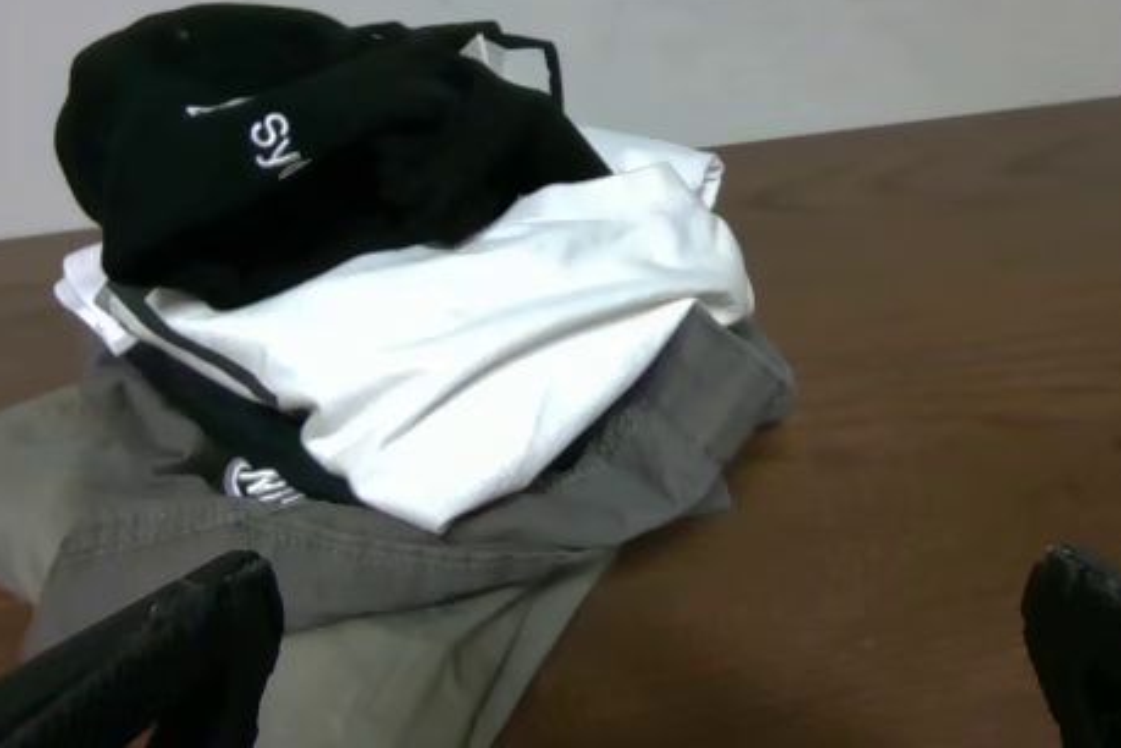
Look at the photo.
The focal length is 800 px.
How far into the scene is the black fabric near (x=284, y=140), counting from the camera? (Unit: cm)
~23.6 cm
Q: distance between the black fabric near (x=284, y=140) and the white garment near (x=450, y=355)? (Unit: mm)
~81 mm
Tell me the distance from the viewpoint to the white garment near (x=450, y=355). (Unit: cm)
~24.8 cm
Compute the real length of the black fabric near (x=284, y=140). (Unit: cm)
~16.7 cm
